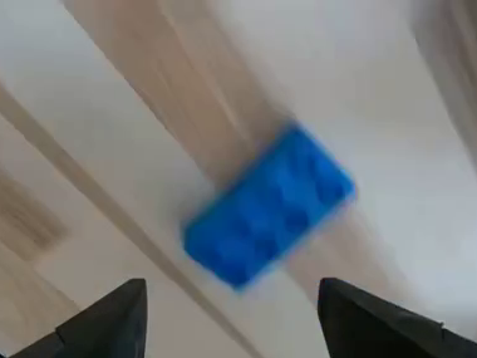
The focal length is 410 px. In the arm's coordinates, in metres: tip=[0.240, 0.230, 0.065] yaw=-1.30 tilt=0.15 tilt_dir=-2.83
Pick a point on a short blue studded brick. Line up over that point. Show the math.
Short blue studded brick: at (267, 220)
Where the gripper would land: (225, 193)
Offset right in the picture ≈ 0.017 m
Offset up in the picture ≈ -0.008 m
Picture right, in the arm's axes = (cos(yaw), sin(yaw)) = (cos(-1.30), sin(-1.30)) = (0.267, -0.964)
Picture up, in the arm's axes = (-sin(yaw), cos(yaw)) = (0.964, 0.267)
Move = offset right × picture right + offset up × picture up = 0.017 × (0.267, -0.964) + (-0.008) × (0.964, 0.267) = (-0.003, -0.019) m
New position = tip + move = (0.240, 0.230) + (-0.003, -0.019) = (0.237, 0.211) m
Length of the move = √((-0.003)² + (-0.019)²) = 0.019 m
Already lined up (within 0.02 m)? 0.019 < 0.02, so yes
